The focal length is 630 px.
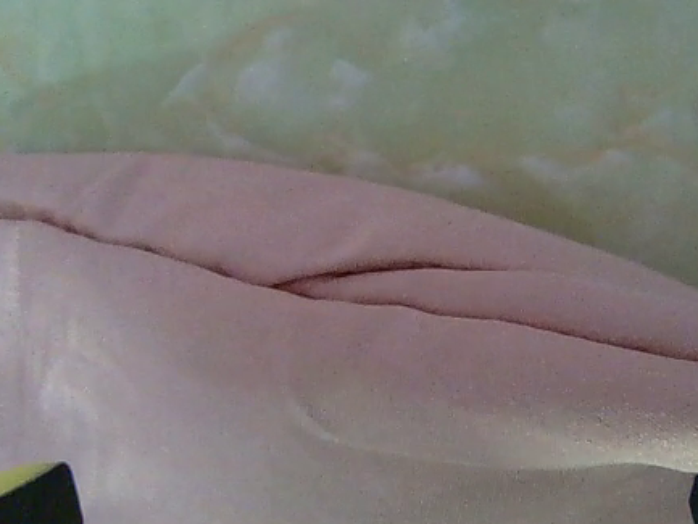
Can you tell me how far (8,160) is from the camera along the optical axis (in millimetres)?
213

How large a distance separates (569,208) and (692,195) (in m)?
0.022

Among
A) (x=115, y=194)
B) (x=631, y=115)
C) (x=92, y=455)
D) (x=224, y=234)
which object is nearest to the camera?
(x=631, y=115)

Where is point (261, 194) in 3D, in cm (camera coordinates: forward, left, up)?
(15.6, 2.1, 1.7)

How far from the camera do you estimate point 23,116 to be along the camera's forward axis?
217mm

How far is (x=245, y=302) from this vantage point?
0.157 meters

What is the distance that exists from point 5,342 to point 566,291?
0.639 ft

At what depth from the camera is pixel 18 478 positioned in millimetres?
87

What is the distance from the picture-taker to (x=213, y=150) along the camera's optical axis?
0.567 feet

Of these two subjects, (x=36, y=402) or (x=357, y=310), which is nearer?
(x=357, y=310)

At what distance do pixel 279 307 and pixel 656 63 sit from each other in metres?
0.096

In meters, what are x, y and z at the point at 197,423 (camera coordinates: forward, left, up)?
(0.174, 0.041, -0.044)

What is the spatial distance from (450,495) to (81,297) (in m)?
0.123

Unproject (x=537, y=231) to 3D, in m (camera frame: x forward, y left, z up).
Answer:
(0.123, -0.037, 0.006)

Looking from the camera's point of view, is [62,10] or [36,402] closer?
[62,10]

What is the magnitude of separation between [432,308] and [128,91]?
4.63 inches

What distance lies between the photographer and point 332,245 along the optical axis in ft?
0.468

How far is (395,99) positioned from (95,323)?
0.372ft

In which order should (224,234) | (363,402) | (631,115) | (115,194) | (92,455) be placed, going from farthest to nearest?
(92,455) > (115,194) > (224,234) > (363,402) > (631,115)

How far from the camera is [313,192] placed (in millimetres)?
148

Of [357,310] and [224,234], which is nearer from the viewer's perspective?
[357,310]

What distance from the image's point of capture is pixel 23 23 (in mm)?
208

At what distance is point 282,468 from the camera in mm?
161
